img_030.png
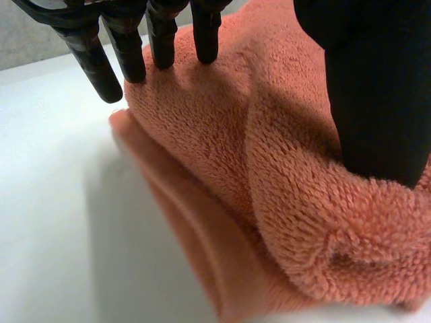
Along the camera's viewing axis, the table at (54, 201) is 246 millimetres out.
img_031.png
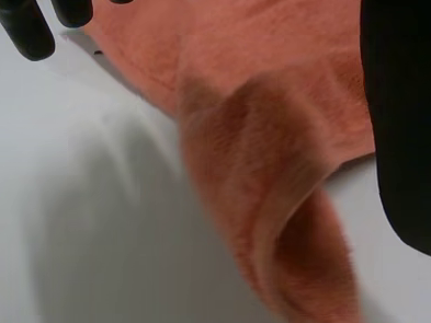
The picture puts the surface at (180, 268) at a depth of 263 millimetres.
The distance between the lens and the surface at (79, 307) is 252 millimetres.
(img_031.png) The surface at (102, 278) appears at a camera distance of 262 millimetres.
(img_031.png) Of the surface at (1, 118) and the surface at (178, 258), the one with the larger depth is the surface at (1, 118).
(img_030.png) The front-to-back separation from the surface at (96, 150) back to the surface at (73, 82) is 115 millimetres.
